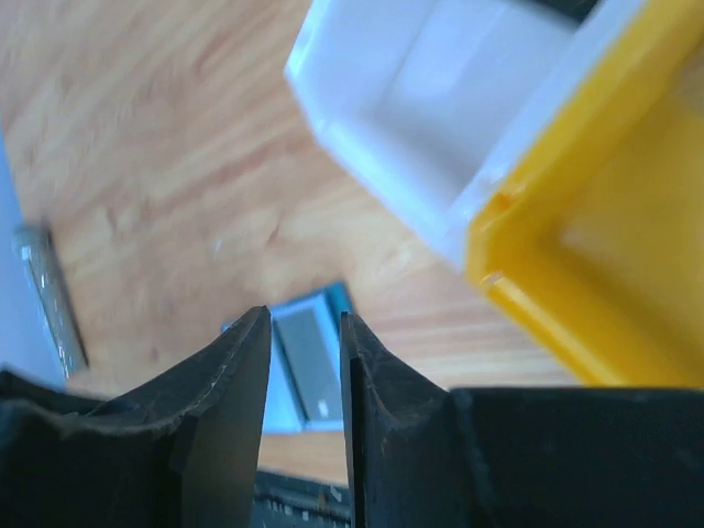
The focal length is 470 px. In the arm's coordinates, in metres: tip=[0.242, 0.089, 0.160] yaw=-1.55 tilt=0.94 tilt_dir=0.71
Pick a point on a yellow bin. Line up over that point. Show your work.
Yellow bin: pixel (629, 255)
Going straight down, the gripper lands at: (458, 264)
Gap right in the picture ≈ 0.065 m
Gap up in the picture ≈ 0.007 m
Picture right, in the arm's axes = (cos(yaw), sin(yaw)) = (cos(-1.55), sin(-1.55)) = (0.021, -1.000)
Picture up, in the arm's axes = (-sin(yaw), cos(yaw)) = (1.000, 0.021)
Move = gap right × picture right + gap up × picture up = 0.065 × (0.021, -1.000) + 0.007 × (1.000, 0.021) = (0.008, -0.065) m
Goal = tip + move = (0.242, 0.089) + (0.008, -0.065) = (0.250, 0.024) m
Distance to move = √(0.008² + (-0.065)²) = 0.065 m
Lined up already (within 0.02 m)? 0.065 ≥ 0.02, so no
